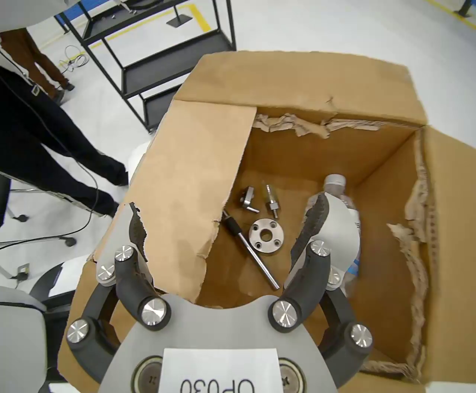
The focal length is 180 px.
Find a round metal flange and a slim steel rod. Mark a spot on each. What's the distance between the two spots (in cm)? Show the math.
Round metal flange: pixel (266, 236), depth ≈ 31.0 cm
Slim steel rod: pixel (253, 253), depth ≈ 29.3 cm
Gap in the image plane ≈ 3.5 cm
Depth gap = 31.0 - 29.3 = 1.7 cm
Straight-line distance = √(gap in the image plane² + depth gap²) = √(3.5² + 1.7²) = 3.9 cm
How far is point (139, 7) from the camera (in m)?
0.76
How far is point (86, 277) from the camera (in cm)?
19.5
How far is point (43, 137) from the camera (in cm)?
71.3
